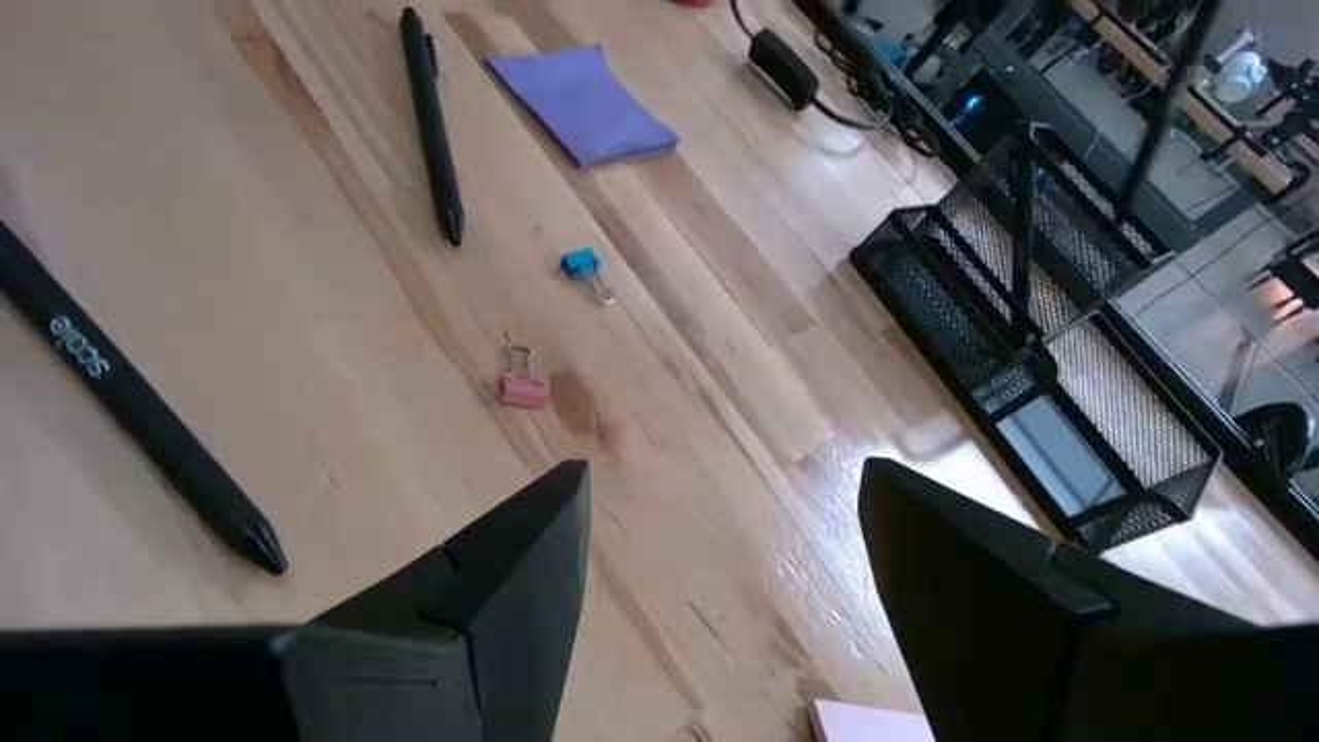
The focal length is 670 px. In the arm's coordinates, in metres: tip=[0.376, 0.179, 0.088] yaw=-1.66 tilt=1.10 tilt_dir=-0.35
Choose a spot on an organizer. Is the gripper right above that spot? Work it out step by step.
Organizer: pixel (1041, 361)
Going straight down, the gripper lands at: (544, 650)
Error right in the picture ≈ 0.272 m
Error up in the picture ≈ 0.193 m
Picture right, in the arm's axes = (cos(yaw), sin(yaw)) = (cos(-1.66), sin(-1.66)) = (-0.089, -0.996)
Picture up, in the arm's axes = (-sin(yaw), cos(yaw)) = (0.996, -0.089)
Move = error right × picture right + error up × picture up = 0.272 × (-0.089, -0.996) + 0.193 × (0.996, -0.089) = (0.168, -0.288) m
Target = tip + move = (0.376, 0.179) + (0.168, -0.288) = (0.544, -0.109) m
Distance to move = √(0.168² + (-0.288)²) = 0.333 m
Lined up (within 0.02 m)? 0.333 ≥ 0.02, so no
